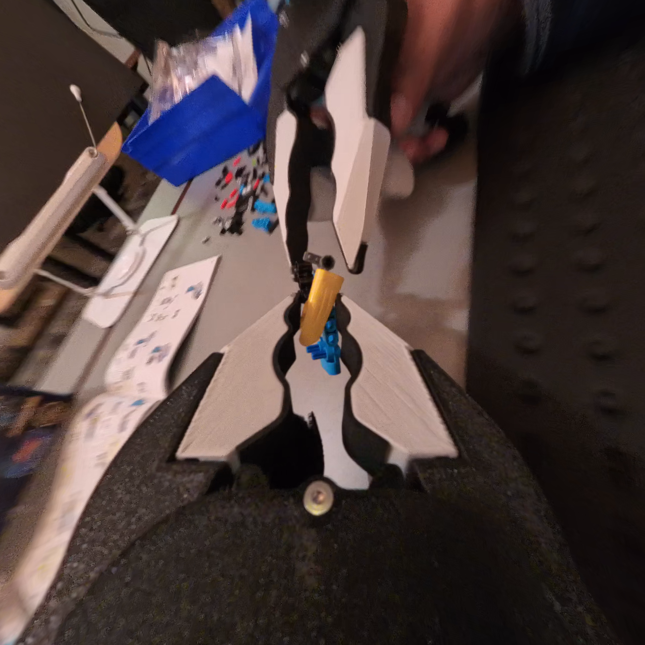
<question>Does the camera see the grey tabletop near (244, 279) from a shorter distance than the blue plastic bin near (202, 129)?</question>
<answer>yes</answer>
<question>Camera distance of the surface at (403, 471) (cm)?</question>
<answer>6.3</answer>
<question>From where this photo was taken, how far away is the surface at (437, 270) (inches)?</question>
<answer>7.4</answer>
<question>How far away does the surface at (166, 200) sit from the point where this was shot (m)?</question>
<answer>0.569</answer>
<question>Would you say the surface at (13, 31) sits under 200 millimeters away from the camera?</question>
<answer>no</answer>
